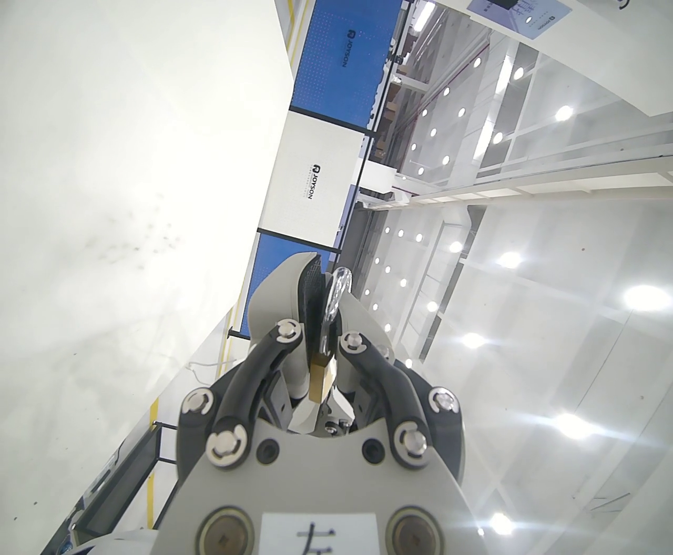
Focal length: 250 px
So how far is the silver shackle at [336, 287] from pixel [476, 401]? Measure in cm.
approx. 579 centimeters
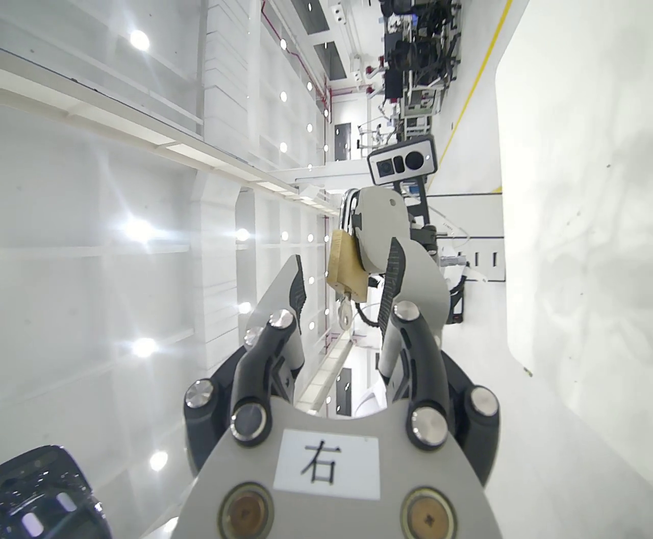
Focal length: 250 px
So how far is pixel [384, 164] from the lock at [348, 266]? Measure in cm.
approx. 15 centimeters
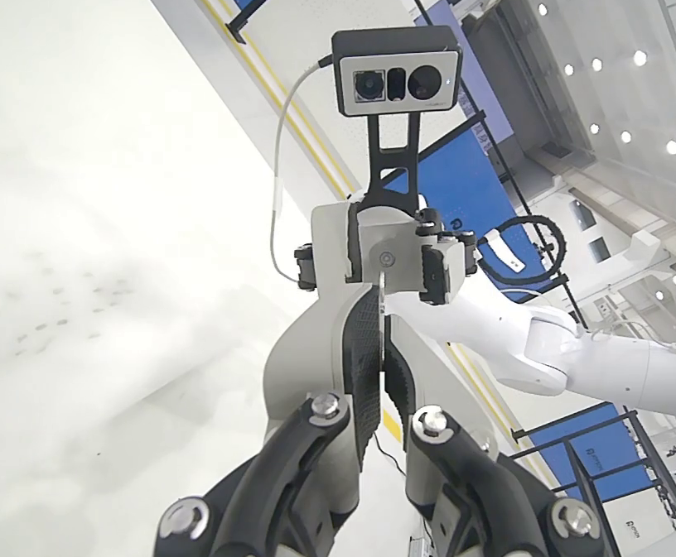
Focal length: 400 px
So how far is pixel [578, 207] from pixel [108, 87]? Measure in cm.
approx. 782 centimeters
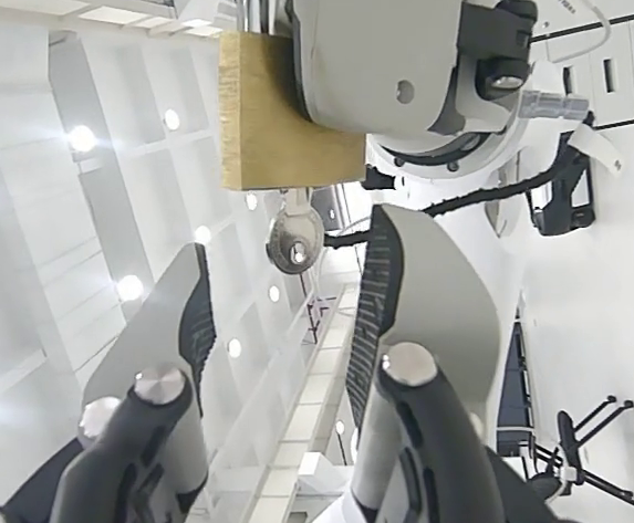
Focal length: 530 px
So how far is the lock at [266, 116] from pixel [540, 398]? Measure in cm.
approx. 509 centimeters
